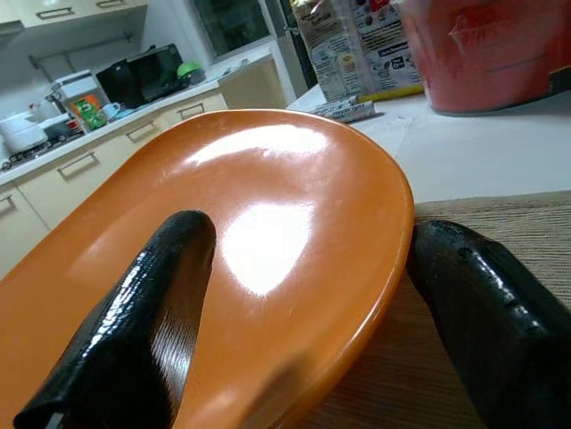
Is point x=129, y=135 farther from the camera than point x=439, y=233, or is it the other way around? Point x=129, y=135.
how far is point x=346, y=359 from point x=129, y=135 in real life
In inches, please. Round it. Write numbers in words. Seventy-seven inches.
Now find how far point x=0, y=368 is from point x=439, y=233. In inches, please. Round it. Write numbers in words. Nine inches.
Point x=346, y=359 — depth? In inches, please. Round it. Write numbers in words. Four inches.
Let me know whether point x=259, y=268 is farther from the camera than 12 inches. Yes or no? No.
Quick one: depth of point x=536, y=26? In inches, please. Round it. Write numbers in words. Eight inches.
Need depth of point x=306, y=185 from the camera. In inches, please. Round it. Write numbers in words. Seven inches.
